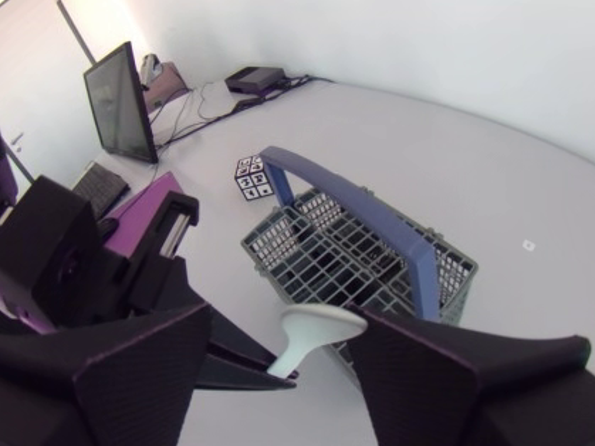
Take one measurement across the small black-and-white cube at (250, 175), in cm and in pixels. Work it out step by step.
Real size ≈ 8.3 cm
Edge pixels: (244, 158), (259, 198)
Apparent size = √((259 - 244)² + (198 - 158)²) = 43 px
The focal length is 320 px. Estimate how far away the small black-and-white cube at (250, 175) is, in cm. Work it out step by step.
Distance = focal length × real size / apparent size = 320 × 8.3 / 43 = 61.8 cm
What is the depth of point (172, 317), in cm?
8.2
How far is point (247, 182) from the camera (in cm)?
60.1
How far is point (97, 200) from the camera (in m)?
0.889
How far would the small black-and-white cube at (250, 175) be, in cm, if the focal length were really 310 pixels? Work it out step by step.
Distance = focal length × real size / apparent size = 310 × 8.3 / 43 = 59.8 cm
